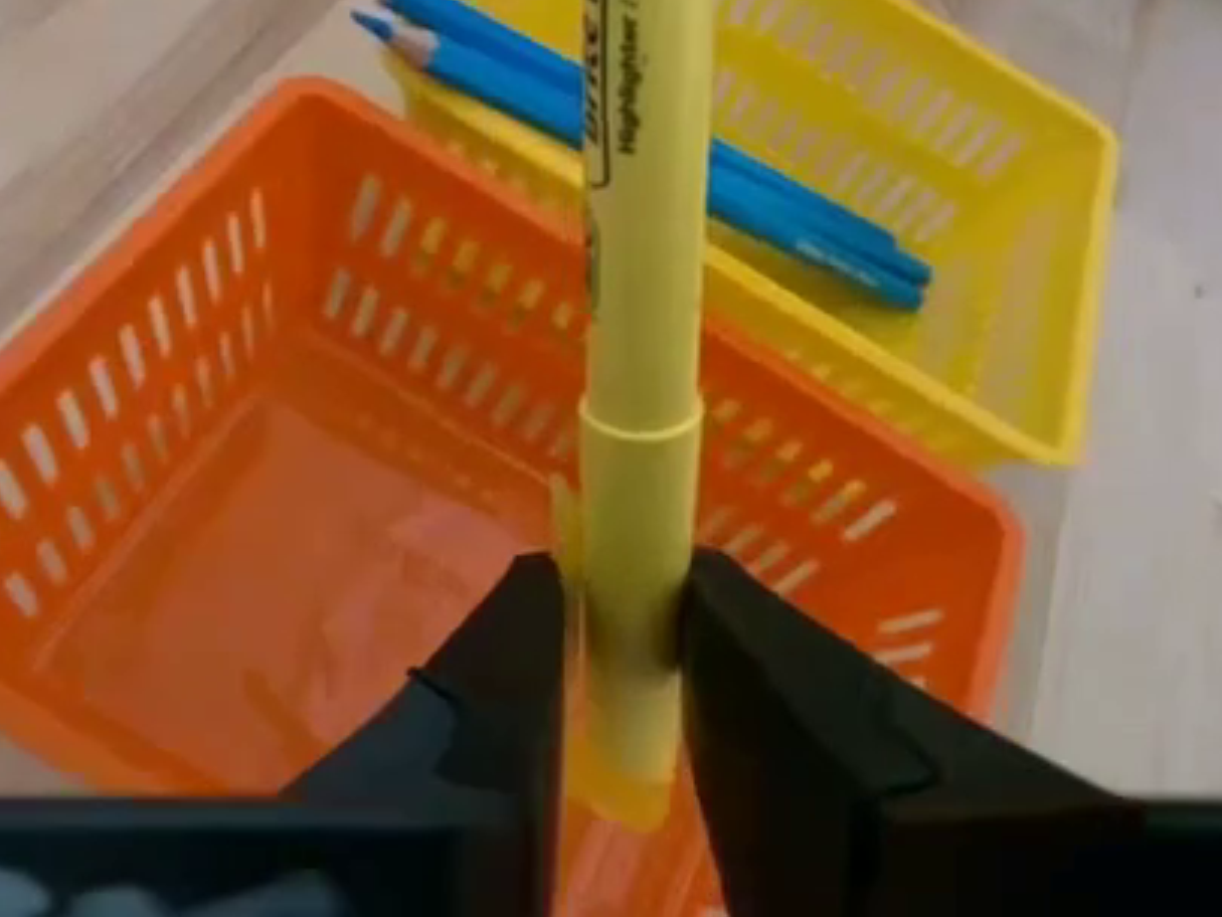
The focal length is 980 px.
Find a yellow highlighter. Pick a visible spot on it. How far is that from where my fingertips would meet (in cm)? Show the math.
Where the fingertips would meet: pixel (617, 592), depth ≈ 10.9 cm
Yellow highlighter: pixel (632, 239), depth ≈ 8.4 cm
Ahead = object depth − fingertip depth = 8.4 − 10.9 = -2.5 cm
Right of the fingertips ≈ -0.1 cm
Down from the fingertips ≈ -3.5 cm
Total distance = √(ahead² + right² + down²) = √((-2.5)² + (-0.1)² + (-3.5)²) = 4.3 cm
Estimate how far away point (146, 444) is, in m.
0.17
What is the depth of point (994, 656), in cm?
15.9
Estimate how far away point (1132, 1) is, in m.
0.40
